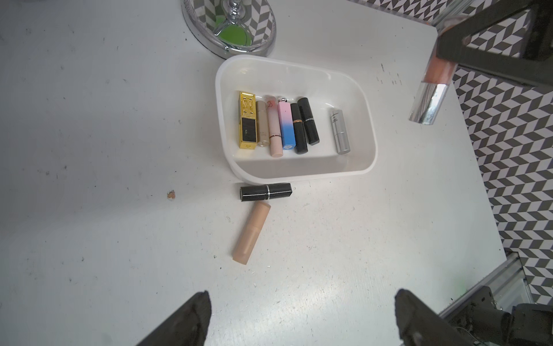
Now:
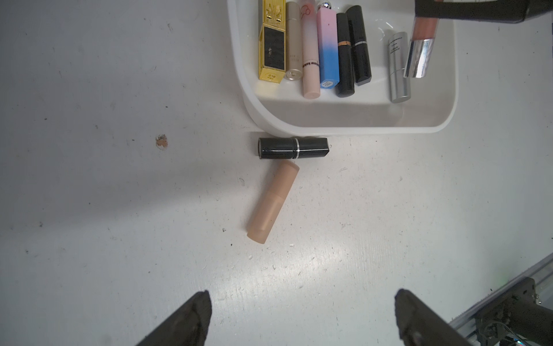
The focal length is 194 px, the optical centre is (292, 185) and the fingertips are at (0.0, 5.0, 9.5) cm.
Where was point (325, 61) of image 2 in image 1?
[284, 133]
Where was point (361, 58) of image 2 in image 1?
[310, 129]
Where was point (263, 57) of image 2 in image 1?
[242, 135]
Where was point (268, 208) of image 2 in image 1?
[248, 237]
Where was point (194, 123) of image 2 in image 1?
[194, 180]
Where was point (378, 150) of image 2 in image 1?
[333, 188]
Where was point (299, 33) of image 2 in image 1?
[266, 118]
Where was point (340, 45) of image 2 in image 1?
[294, 122]
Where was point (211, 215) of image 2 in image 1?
[205, 245]
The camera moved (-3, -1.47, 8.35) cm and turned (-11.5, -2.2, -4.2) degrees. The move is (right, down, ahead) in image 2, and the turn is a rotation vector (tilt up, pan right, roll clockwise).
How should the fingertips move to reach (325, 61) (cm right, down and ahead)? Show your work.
In image 1: (284, 133)
Lens distortion: small
Without the rotation = (284, 133) rotated by (11.5, 2.2, 4.2) degrees = (297, 88)
Shift in x = 297 - 325 = -28 px
Pixels from centre = 297 - 292 = 5 px
Depth = (focal length * move right - pixels from centre * move ahead) / shift = (194 * (-3) - 5 * 8.35) / (-28) = (-582 - 41.75) / (-28) = -623.75 / (-28) = 22.3 cm
Right of the camera ~ 3.7 cm
Down from the camera ~ -13.4 cm
From the fingertips = (right, down, depth) - fingertips = (3.7, -13.4, 22.3) - (0.0, 5.0, 9.5) = (3.7, -18.4, 12.8) cm
Between the fingers? no
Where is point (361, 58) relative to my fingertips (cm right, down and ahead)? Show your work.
In image 1: (310, 129)
Lens distortion: small
Without the rotation = (310, 129) rotated by (11.5, 2.2, 4.2) degrees = (325, 85)
Shift in x = 325 - 361 = -36 px
Pixels from centre = 325 - 292 = 33 px
Depth = (focal length * move right - pixels from centre * move ahead) / shift = (194 * (-3) - 33 * 8.35) / (-36) = (-582 - 275.55) / (-36) = -857.55 / (-36) = 23.8 cm
Right of the camera ~ 8.3 cm
Down from the camera ~ -14.7 cm
From the fingertips = (right, down, depth) - fingertips = (8.3, -14.7, 23.8) - (0.0, 5.0, 9.5) = (8.3, -19.7, 14.3) cm
Between the fingers? no
